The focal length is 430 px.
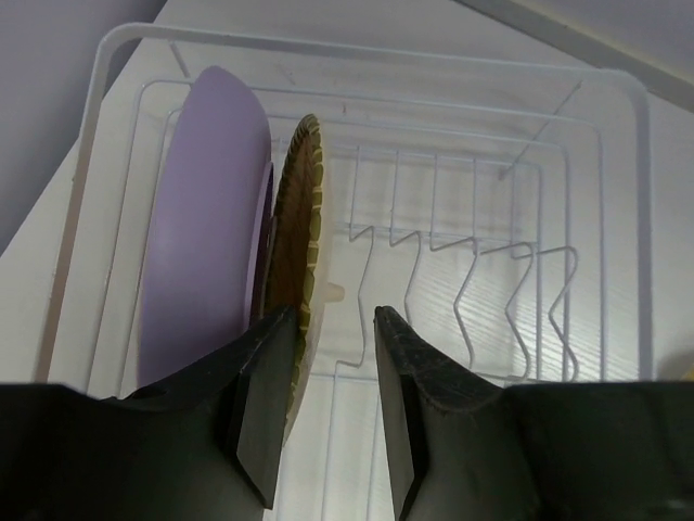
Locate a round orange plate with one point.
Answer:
(295,217)

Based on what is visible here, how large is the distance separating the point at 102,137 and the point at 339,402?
284 mm

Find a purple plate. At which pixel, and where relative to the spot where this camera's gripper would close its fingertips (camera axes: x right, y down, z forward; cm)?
[201,217], offset (-4.1, -3.1, -1.7)

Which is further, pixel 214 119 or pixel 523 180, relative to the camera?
pixel 523 180

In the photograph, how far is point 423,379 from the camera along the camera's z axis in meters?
0.081

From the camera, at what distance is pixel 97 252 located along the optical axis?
12.90 inches

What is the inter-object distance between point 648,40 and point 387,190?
0.851ft

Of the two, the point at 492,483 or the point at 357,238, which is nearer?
the point at 492,483

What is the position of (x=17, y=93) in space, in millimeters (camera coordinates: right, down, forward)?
(-239, -124, 303)

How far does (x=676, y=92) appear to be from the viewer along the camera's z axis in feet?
1.188

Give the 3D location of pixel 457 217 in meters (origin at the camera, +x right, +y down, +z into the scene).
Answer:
(0.085, -0.039, 0.336)

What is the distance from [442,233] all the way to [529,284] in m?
0.078

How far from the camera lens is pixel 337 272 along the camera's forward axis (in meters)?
0.328

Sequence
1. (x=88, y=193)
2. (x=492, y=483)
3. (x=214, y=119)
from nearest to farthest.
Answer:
(x=492, y=483) → (x=214, y=119) → (x=88, y=193)

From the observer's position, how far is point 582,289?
32.8 centimetres

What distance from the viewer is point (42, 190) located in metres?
0.348

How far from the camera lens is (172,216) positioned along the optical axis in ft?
0.410

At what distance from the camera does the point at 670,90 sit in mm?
362

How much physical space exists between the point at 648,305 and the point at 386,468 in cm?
23.6
